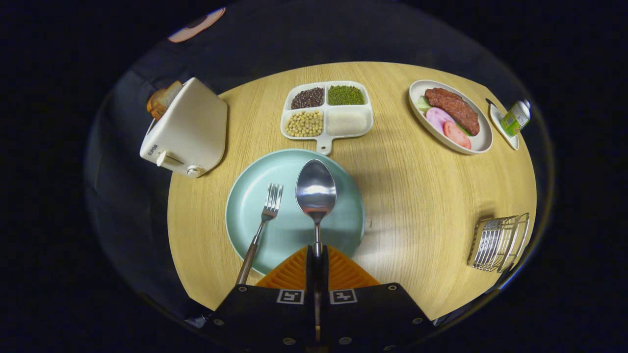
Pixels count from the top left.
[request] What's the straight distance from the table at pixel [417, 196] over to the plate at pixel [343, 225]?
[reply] 121 mm
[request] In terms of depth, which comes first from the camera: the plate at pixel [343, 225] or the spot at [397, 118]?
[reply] the plate at pixel [343, 225]
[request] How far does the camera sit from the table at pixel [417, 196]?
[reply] 206 mm
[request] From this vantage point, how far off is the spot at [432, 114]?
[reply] 210 mm
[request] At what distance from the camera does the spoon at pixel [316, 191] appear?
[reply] 163 mm
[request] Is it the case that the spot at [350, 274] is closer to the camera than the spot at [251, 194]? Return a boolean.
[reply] true
